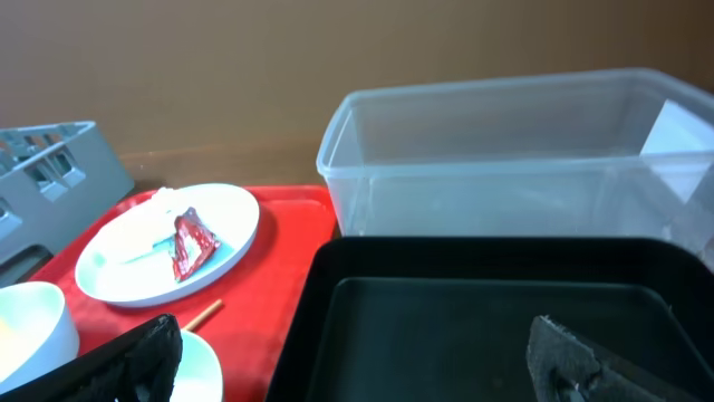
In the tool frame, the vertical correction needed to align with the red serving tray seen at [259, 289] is 0.135 meters down.
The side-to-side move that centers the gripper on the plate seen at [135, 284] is 0.210 meters left.
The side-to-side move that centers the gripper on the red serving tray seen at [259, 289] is 0.085 meters left.
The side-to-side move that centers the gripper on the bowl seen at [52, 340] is 0.215 meters left.
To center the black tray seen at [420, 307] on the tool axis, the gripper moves 0.051 meters right and 0.123 meters down.
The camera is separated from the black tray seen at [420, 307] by 0.284 meters.
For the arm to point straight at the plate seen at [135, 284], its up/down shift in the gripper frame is 0.145 meters down.
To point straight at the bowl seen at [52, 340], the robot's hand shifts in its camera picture down.
